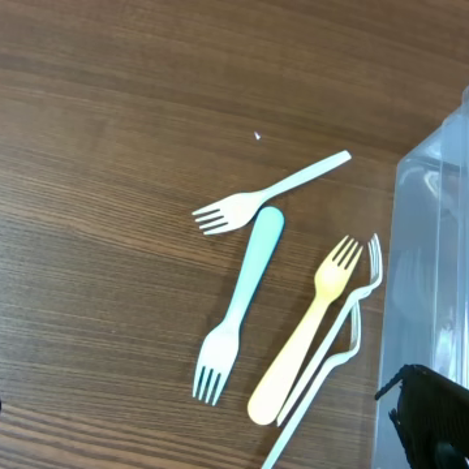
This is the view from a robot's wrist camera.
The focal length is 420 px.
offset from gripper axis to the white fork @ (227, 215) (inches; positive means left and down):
-0.9, 2.4
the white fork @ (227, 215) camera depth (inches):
13.3
